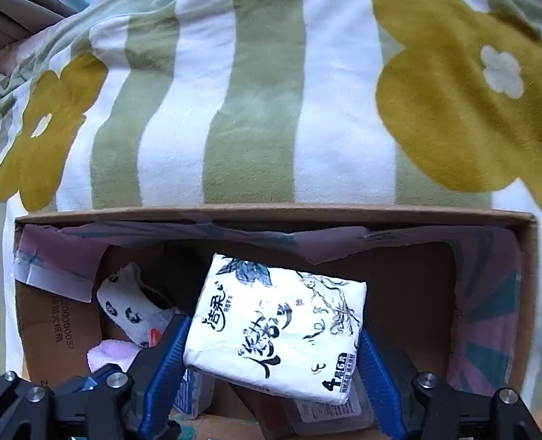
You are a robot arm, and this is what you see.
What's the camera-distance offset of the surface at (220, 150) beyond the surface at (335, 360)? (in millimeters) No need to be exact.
125

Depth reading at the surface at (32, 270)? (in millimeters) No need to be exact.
174

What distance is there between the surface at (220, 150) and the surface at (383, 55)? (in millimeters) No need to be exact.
158

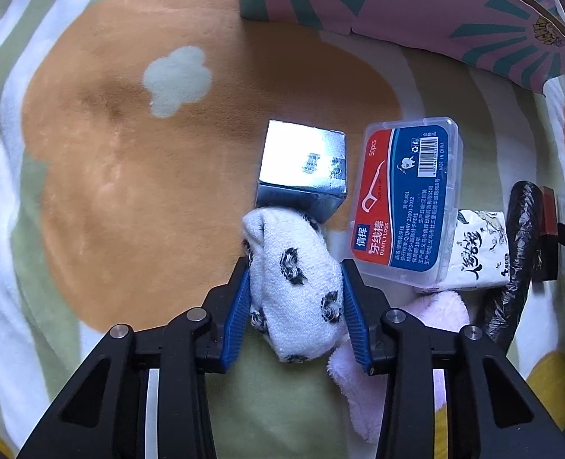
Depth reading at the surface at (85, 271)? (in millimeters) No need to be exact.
119

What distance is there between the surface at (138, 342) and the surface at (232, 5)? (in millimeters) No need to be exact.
225

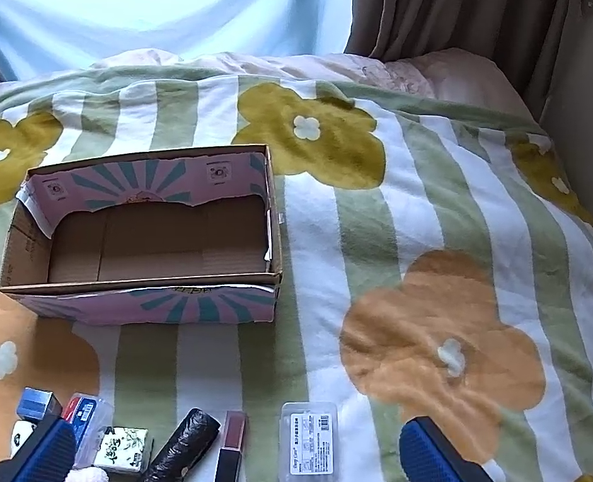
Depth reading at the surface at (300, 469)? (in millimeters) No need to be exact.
312

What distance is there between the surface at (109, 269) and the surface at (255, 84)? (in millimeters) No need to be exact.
426

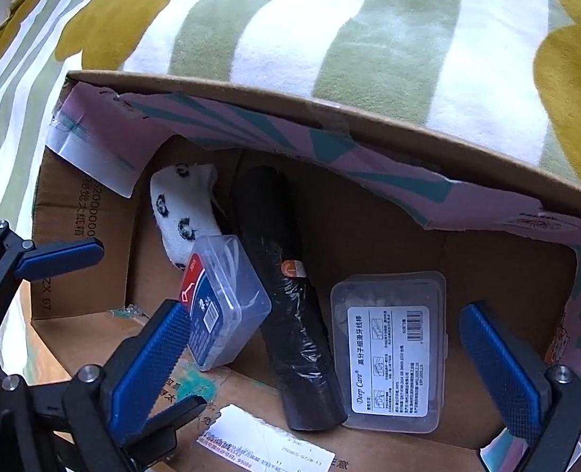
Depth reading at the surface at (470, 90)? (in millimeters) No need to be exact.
147

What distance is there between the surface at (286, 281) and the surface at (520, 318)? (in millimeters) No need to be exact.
130

